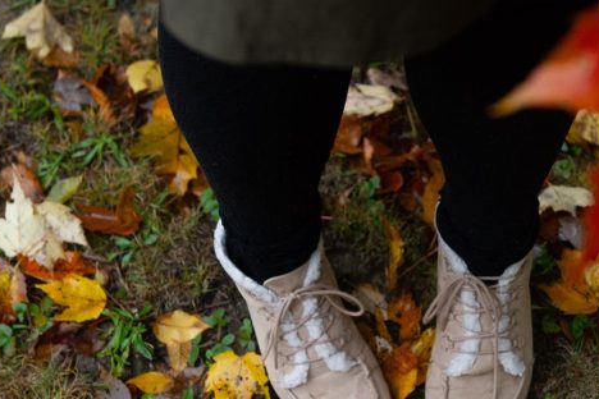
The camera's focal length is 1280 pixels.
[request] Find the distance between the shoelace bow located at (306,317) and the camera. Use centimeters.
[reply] 107.5
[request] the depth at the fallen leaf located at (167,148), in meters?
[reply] 1.263
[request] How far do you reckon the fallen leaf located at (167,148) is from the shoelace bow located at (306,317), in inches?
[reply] 11.2
